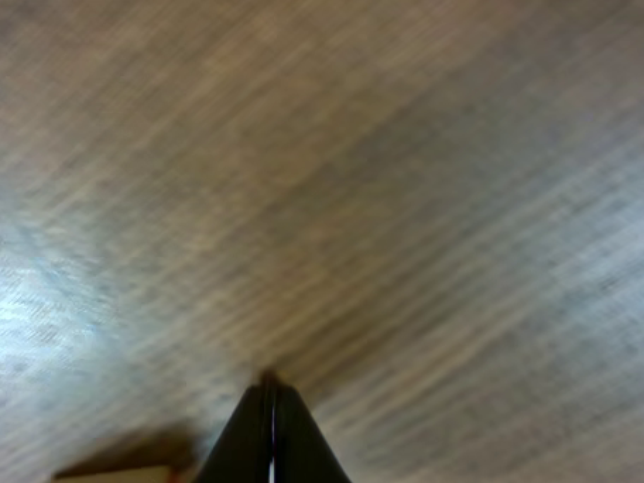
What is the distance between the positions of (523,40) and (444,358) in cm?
6.2

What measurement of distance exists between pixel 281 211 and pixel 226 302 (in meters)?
0.022

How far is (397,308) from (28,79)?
0.082m

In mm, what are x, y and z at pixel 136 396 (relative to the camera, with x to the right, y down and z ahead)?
(-40, 33, 94)

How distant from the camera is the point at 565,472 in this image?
10.8cm

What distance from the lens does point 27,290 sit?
86 mm

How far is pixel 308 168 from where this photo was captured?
0.281 ft

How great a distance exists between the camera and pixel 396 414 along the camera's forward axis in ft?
0.330

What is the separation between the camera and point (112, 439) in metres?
0.097

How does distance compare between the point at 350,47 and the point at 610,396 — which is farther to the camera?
the point at 610,396

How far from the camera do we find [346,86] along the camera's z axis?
82mm

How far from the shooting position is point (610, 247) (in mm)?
95

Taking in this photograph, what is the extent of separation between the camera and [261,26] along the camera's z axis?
0.257ft

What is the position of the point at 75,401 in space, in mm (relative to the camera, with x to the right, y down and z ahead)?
(-53, 35, 94)

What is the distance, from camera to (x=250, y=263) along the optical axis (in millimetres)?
89

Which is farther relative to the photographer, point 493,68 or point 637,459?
point 637,459

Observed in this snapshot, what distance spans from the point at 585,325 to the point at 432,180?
0.045 metres

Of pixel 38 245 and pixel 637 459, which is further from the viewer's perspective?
pixel 637 459

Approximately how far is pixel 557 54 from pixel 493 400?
0.227 ft

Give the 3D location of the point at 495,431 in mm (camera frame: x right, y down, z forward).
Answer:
(37, 41, 104)
